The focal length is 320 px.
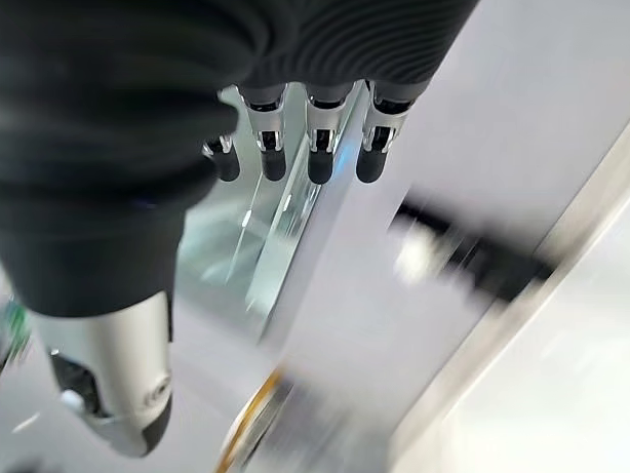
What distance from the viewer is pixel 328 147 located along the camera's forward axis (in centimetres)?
18.4

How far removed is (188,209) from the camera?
2.55 inches

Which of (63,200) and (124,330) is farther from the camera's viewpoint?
(124,330)

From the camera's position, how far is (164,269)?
66mm

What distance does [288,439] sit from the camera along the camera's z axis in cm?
76.2

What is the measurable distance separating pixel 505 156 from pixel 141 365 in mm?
531

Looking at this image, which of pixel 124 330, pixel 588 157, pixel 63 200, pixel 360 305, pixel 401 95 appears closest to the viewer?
pixel 63 200

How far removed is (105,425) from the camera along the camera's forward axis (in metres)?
0.080

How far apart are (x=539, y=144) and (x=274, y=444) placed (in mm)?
823

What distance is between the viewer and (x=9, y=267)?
52 millimetres

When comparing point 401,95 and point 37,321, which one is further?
point 401,95

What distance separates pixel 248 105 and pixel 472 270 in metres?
0.453

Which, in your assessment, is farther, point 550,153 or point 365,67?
point 550,153

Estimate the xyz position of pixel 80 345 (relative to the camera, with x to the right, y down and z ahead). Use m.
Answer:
(-0.049, 0.023, 0.065)

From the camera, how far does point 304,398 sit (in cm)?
71.7

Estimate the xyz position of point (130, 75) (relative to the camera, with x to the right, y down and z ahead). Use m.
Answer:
(-0.026, -0.023, 0.045)

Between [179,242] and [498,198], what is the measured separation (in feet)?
1.720

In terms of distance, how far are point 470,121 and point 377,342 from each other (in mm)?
401

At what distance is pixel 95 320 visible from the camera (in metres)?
0.062

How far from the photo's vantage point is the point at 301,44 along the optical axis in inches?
2.99

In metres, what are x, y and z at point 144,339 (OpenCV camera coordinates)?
(-0.040, 0.024, 0.073)

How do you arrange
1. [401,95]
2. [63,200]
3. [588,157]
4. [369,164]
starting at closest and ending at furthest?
[63,200]
[401,95]
[369,164]
[588,157]

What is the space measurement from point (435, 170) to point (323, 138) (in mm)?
386
